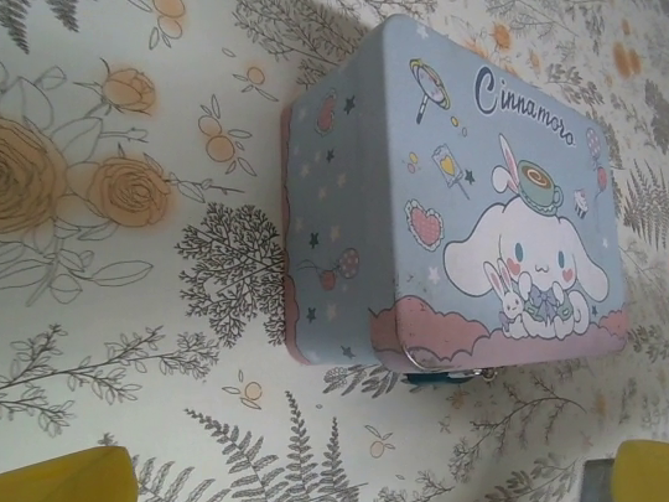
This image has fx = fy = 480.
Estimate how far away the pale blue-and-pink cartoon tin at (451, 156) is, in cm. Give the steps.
True size ≈ 12.7 cm
Edge pixels: (449, 40), (457, 369)
Size in pixels = √((457 − 449)² + (369 − 40)²) = 329 px
Depth = focal length × true size / size in pixels = 480 × 12.7 / 329 = 18.5 cm
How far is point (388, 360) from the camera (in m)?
0.16
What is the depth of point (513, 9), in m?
0.38
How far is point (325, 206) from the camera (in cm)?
19.1
